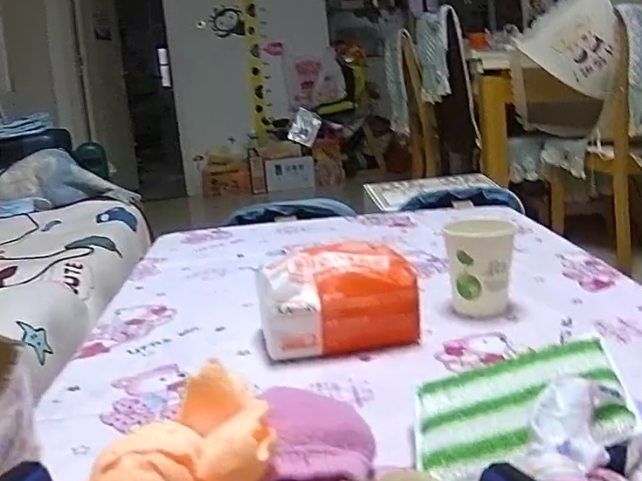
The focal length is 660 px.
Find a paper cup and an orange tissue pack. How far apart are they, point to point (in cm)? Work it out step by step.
Paper cup: at (479, 244), depth ≈ 51.8 cm
Orange tissue pack: at (327, 299), depth ≈ 48.2 cm
Offset in the image plane ≈ 13.8 cm
Depth offset = 51.8 − 48.2 = 3.6 cm
Total distance = √(offset in the image plane² + depth offset²) = √(13.8² + 3.6²) = 14.3 cm
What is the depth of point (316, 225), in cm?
94.6
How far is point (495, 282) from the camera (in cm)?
53.0
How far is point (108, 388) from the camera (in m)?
0.488
